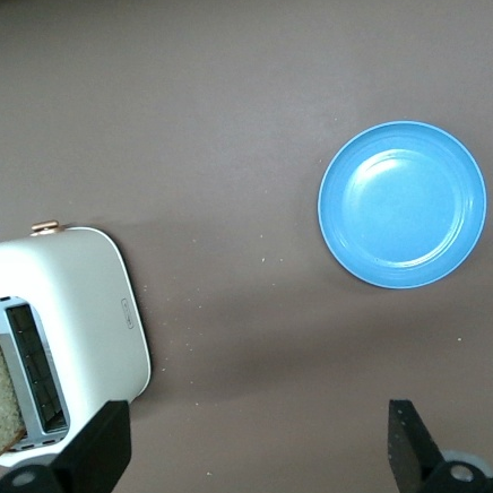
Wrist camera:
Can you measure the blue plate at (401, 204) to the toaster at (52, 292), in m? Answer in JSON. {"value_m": 0.391}
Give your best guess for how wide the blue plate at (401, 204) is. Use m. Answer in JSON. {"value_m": 0.196}
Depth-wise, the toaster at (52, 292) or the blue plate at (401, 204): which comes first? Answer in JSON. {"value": "toaster"}
